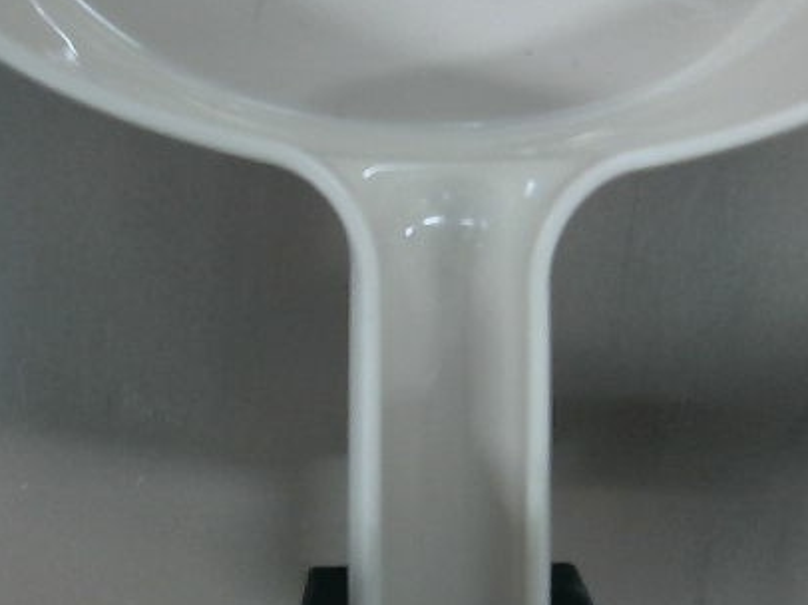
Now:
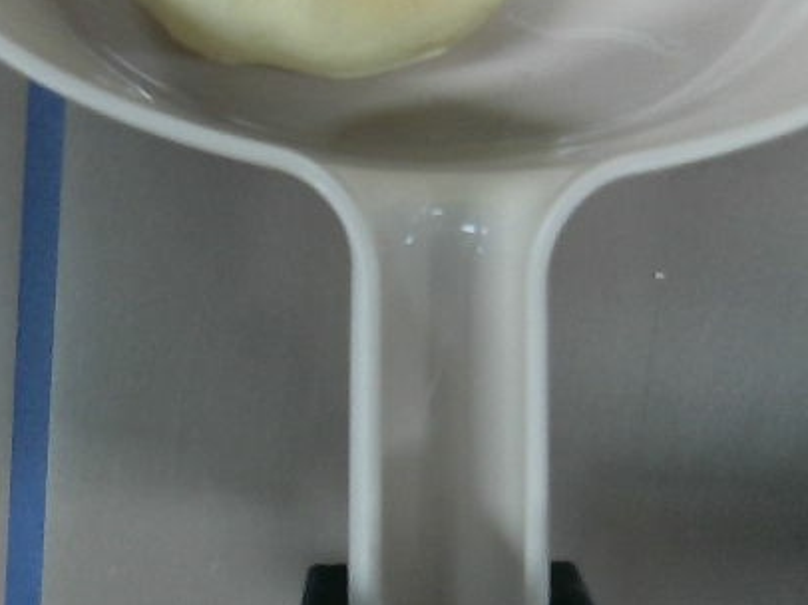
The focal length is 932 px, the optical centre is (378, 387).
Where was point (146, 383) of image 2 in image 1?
[50, 272]
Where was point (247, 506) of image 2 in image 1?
[175, 411]
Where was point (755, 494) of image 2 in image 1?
[743, 385]
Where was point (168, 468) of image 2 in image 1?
[81, 370]
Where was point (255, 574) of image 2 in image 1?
[187, 487]
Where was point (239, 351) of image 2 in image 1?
[158, 233]
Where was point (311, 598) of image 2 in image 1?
on the gripper
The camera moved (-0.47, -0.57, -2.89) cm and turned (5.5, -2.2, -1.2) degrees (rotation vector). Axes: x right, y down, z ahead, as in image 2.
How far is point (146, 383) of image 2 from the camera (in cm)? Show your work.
Match in image 1: (50, 272)
Lens distortion: small
Corrected for the turn = (50, 272) rotated by (-5.5, 2.2, 1.2) degrees = (93, 357)
Shift in x = 93 - 146 = -53 px
Pixels from centre = 93 - 378 = -285 px
Depth = (focal length * move right - pixels from centre * move ahead) / shift = (932 * (-0.47) - (-285) * (-2.89)) / (-53) = (-438.04 - 823.65) / (-53) = -1261.69 / (-53) = 23.8 cm
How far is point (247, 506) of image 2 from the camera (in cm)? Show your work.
Match in image 1: (175, 411)
Lens distortion: small
Corrected for the turn = (175, 411) rotated by (-5.5, 2.2, 1.2) degrees = (210, 497)
Shift in x = 210 - 247 = -37 px
Pixels from centre = 210 - 378 = -168 px
Depth = (focal length * move right - pixels from centre * move ahead) / shift = (932 * (-0.47) - (-168) * (-2.89)) / (-37) = (-438.04 - 485.52) / (-37) = -923.56 / (-37) = 25.0 cm
